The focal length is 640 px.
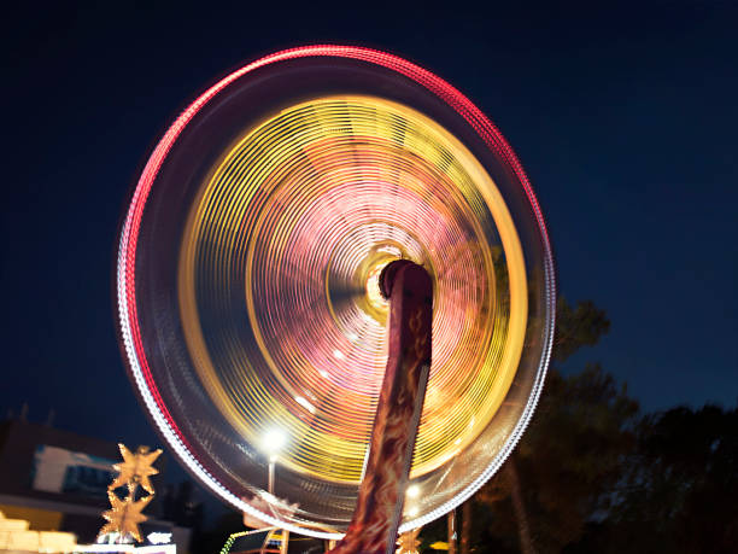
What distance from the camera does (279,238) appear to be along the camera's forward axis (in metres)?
5.82

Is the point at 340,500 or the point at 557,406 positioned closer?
the point at 340,500

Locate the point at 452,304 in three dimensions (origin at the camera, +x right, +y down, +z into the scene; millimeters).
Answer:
(818, 271, 6207)

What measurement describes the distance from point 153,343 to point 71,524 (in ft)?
91.1

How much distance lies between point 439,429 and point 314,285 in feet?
5.76

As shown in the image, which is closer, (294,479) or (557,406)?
(294,479)

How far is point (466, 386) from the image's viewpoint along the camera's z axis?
19.4 feet

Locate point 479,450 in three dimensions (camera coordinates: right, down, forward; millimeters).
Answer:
(928, 1461, 5348)

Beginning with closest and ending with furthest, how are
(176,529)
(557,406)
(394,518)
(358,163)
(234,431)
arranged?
1. (394,518)
2. (234,431)
3. (358,163)
4. (557,406)
5. (176,529)

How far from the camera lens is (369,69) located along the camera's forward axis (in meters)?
5.56

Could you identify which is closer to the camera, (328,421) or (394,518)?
(394,518)

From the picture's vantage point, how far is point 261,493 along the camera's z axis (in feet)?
15.2

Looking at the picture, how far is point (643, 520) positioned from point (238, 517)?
23654mm

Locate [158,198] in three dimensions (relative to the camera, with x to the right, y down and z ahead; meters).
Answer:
(-1.64, -0.61, 4.95)

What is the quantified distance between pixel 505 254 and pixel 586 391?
11596 millimetres

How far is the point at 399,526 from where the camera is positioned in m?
4.44

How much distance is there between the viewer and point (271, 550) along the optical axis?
796 cm

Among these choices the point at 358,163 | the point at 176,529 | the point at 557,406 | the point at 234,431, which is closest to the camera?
the point at 234,431

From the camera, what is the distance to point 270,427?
531 cm

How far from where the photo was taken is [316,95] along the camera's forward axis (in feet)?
18.2

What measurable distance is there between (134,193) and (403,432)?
2675 millimetres

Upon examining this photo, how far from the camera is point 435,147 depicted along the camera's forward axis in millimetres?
6016

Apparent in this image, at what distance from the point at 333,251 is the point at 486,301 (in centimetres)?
157
